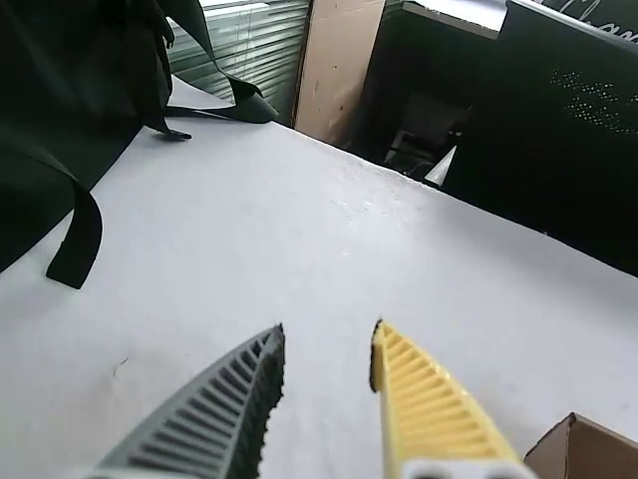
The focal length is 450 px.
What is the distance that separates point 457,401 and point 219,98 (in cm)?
51.2

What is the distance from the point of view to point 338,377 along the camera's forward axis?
0.938 ft

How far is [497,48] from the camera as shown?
478mm

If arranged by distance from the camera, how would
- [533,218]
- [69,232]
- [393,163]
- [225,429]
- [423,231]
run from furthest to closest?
[393,163] → [533,218] → [423,231] → [69,232] → [225,429]

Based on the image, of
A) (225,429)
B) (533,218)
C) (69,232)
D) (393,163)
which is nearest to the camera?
(225,429)

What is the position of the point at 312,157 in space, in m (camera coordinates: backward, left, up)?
(-0.492, 0.008, 0.091)

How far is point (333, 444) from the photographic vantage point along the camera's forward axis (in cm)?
25.3

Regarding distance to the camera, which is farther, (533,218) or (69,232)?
(533,218)

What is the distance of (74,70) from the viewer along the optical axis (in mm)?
372

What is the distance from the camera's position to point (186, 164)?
43.4 centimetres

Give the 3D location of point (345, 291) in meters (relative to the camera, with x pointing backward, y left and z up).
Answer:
(-0.344, -0.019, -0.039)

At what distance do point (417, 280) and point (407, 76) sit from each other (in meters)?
1.294

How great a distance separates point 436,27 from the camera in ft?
4.544

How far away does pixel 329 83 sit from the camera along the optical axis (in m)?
1.116

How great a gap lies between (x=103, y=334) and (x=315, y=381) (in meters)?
0.133

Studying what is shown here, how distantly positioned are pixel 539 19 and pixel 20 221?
47.1 cm

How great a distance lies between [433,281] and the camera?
0.373m

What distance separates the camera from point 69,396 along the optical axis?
244 mm

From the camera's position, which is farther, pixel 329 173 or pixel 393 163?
pixel 393 163

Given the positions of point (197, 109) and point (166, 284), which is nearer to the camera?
point (166, 284)

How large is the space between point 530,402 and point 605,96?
1.030 ft

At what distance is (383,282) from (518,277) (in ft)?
0.431

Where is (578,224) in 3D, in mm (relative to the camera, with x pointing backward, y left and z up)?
(-540, -309, 20)
